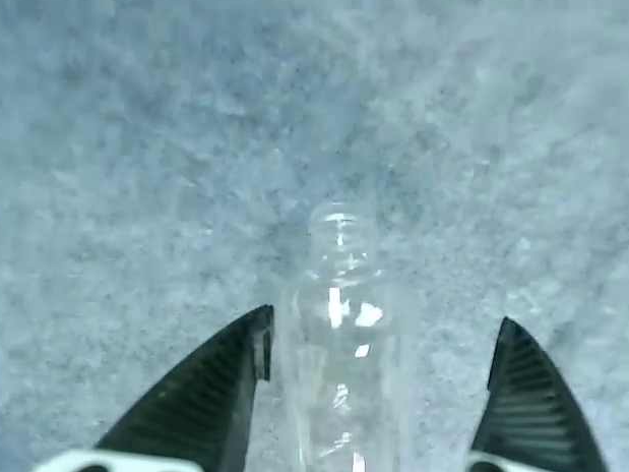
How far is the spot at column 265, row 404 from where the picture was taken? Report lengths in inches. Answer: Depth: 6.9 inches.
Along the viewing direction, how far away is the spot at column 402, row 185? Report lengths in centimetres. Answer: It's roughly 14.3 centimetres from the lens.
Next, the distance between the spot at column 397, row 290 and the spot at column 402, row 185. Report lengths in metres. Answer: That's roughly 0.037 metres.
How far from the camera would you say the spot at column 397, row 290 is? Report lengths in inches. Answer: Somewhere near 6.1 inches.
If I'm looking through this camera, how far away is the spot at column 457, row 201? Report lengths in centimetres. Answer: It's 14.4 centimetres away.
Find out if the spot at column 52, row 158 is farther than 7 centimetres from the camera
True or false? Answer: True.
